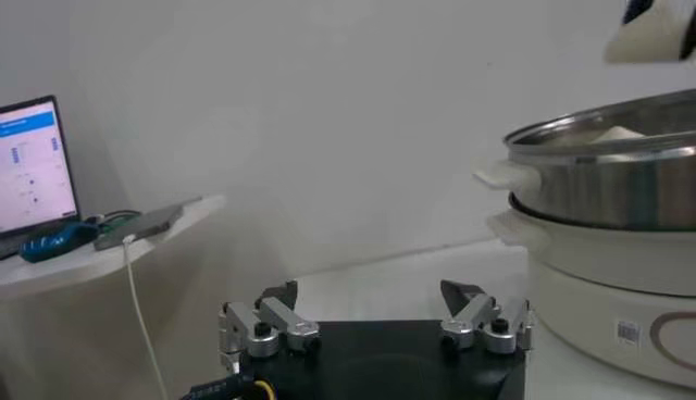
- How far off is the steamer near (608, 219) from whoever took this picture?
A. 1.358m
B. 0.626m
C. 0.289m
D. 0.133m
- C.
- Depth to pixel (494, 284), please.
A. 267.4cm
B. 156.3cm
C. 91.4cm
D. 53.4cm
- D.
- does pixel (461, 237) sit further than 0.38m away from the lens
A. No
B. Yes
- B.
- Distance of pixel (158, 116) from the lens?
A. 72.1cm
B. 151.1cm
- A.
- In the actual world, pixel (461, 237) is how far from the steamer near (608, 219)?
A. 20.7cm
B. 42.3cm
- B.
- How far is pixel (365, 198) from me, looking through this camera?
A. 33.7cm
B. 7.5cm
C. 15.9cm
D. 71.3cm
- D.
